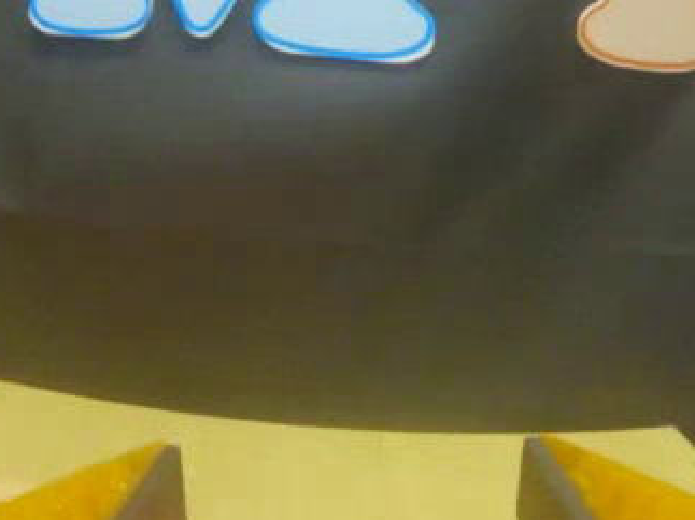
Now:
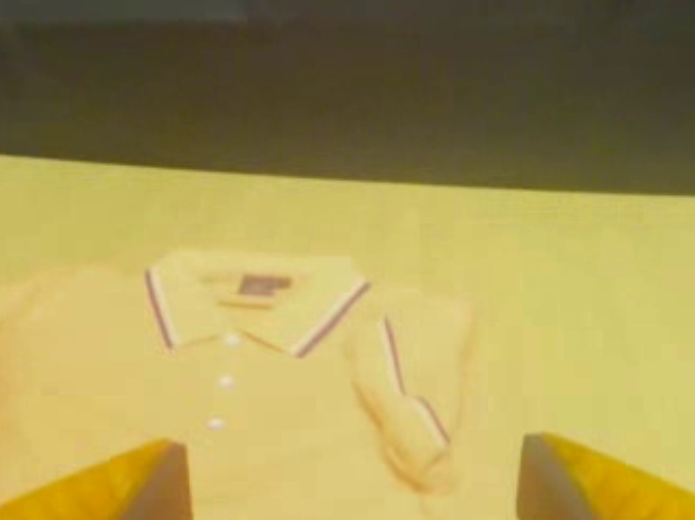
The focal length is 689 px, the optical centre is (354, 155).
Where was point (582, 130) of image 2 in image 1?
[379, 361]
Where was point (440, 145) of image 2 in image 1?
[214, 370]
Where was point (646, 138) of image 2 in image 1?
[456, 371]
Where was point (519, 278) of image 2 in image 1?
out of view
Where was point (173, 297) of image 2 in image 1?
out of view
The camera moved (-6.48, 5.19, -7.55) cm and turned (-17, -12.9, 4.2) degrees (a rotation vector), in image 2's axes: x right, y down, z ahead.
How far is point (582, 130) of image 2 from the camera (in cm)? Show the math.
In image 1: (379, 361)
Lens distortion: too large to triangulate
Estimated depth ≈ 67.0 cm
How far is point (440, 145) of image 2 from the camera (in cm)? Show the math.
In image 1: (214, 370)
Lens distortion: too large to triangulate
Estimated depth ≈ 69.7 cm
